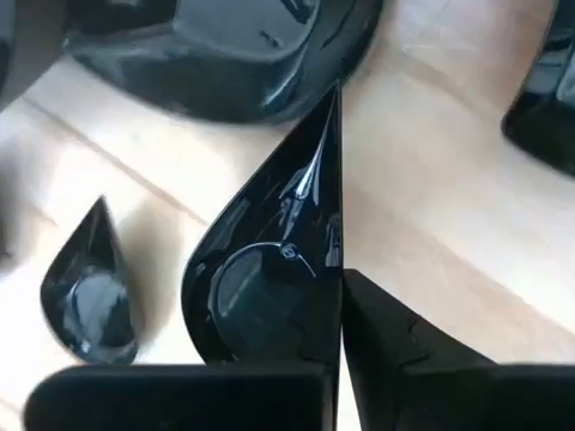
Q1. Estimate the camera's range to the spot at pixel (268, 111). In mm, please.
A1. 125

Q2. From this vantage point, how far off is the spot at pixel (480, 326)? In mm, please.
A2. 133

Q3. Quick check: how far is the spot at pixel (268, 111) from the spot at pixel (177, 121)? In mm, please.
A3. 39

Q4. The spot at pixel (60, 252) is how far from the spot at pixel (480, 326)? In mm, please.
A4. 164

